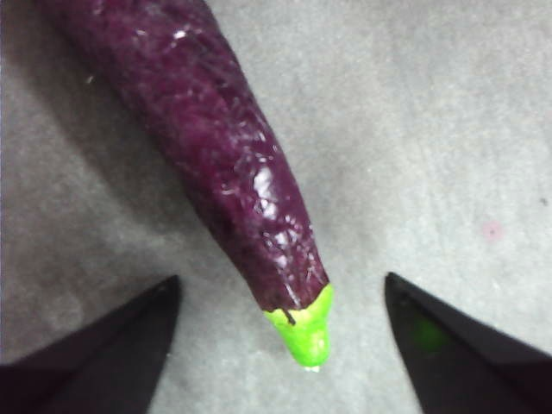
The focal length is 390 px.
For alignment with the eggplant at <216, 154>, the direction of travel is left.
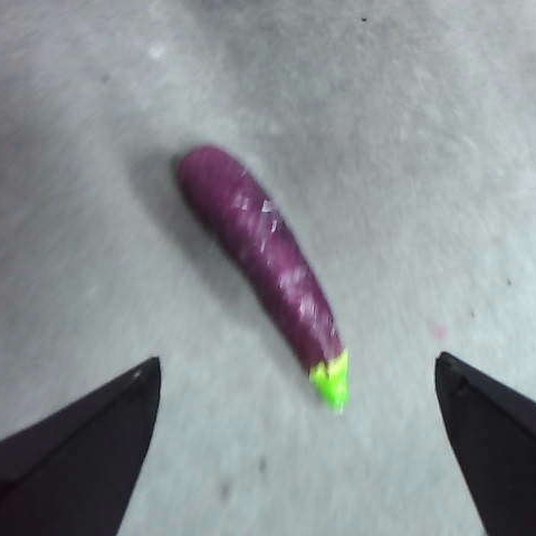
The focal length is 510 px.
For alignment with the eggplant at <260, 269>, the direction of travel is left.
